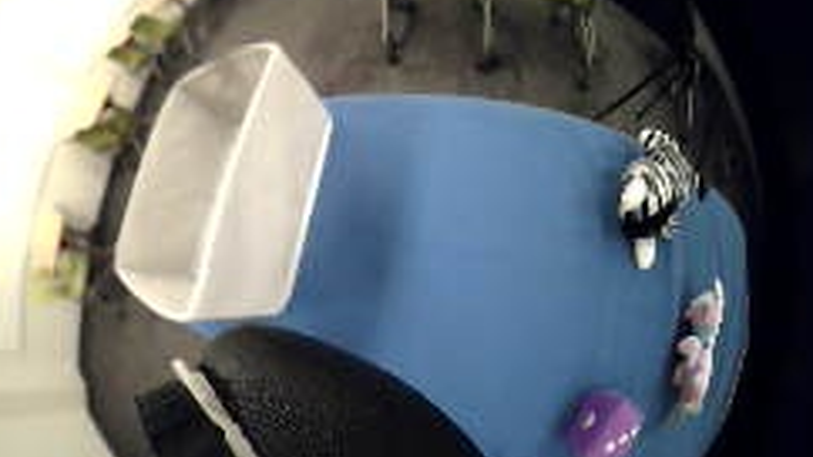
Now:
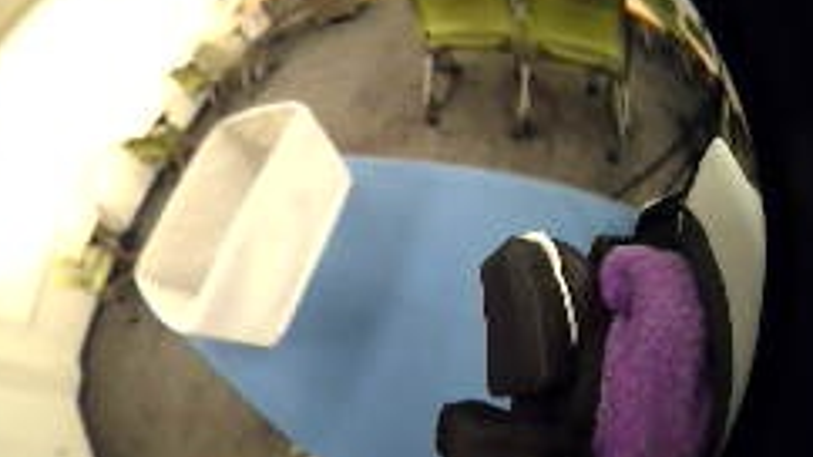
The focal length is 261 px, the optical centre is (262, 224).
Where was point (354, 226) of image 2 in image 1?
[345, 175]
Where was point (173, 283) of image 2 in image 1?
[159, 269]
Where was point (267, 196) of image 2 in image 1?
[250, 156]
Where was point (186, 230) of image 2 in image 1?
[162, 211]
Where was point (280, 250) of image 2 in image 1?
[273, 213]
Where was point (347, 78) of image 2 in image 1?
[297, 28]
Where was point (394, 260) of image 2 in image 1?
[395, 204]
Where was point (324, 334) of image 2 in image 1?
[335, 293]
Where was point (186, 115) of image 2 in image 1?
[132, 94]
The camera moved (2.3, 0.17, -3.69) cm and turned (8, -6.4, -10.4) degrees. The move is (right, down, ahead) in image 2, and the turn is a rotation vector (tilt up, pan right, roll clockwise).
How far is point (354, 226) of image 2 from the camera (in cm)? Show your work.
Match in image 1: (345, 175)
Lens distortion: small
Corrected for the turn = (345, 175) rotated by (-8, 6.4, 10.4) degrees = (382, 229)
Disparity in x = 382 - 354 = 28 px
Pixels from centre = 382 - 262 = 120 px
Depth = (focal length × move right - pixels from centre × move ahead) / disparity = (261 × 2.3 - 120 × (-3.69)) / 28 = (600.3 - (-442.8)) / 28 = 1043.1 / 28 = 37.3 cm
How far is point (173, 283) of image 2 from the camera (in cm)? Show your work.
Match in image 1: (159, 269)
Lens distortion: small
Corrected for the turn = (159, 269) rotated by (-8, 6.4, 10.4) degrees = (179, 288)
Disparity in x = 179 - 173 = 6 px, too small to triangulate
Depth ≈ 45.0 cm
